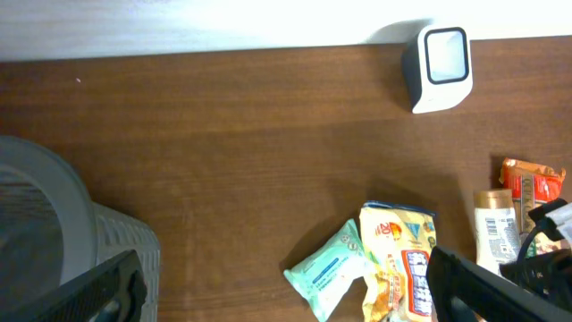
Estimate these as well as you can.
Operator: As the gripper's camera sees it, which way, up or down, to aim at the teal packet?
Robot: down
Operator: Going 12 cm along the direction the fingers point: short of the teal packet still? Reply YES or NO.
Robot: YES
Operator: Does the teal packet lie on the left-hand or right-hand side of the gripper?
Robot: right
